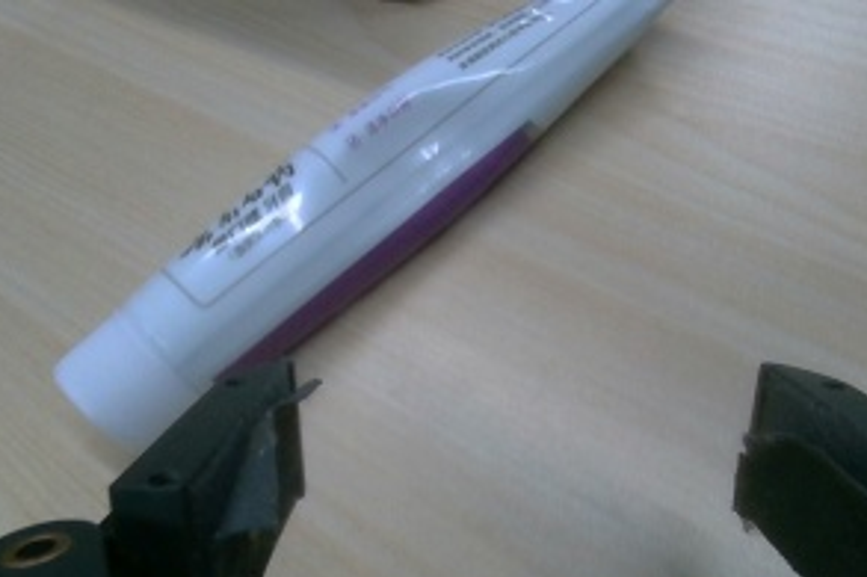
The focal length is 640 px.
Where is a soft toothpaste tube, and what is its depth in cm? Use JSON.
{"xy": [365, 193], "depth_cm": 15.2}
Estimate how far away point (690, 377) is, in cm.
14.7
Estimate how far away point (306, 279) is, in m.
0.15
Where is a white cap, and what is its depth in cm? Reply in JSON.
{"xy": [116, 380], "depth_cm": 13.5}
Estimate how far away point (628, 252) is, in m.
0.16
